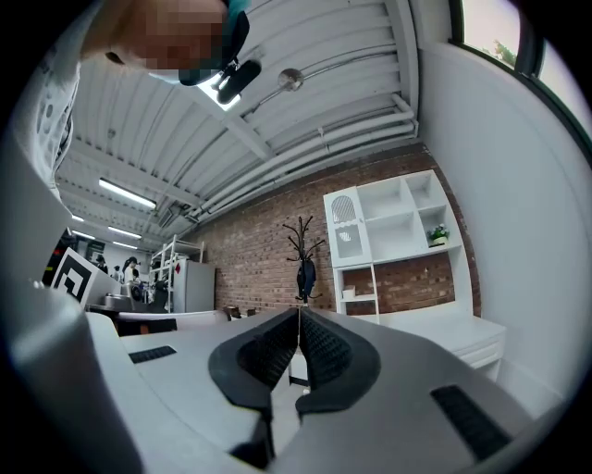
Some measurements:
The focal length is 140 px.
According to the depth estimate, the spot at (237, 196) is 2.09 metres from the camera.
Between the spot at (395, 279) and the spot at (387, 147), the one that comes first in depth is the spot at (395, 279).
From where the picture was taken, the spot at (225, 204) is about 2.23 metres away.
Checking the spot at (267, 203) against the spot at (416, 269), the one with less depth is the spot at (416, 269).
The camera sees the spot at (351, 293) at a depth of 1.02 metres.
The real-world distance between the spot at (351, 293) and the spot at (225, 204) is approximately 2.32 metres.
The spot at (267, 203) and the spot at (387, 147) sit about 1.79 metres from each other.
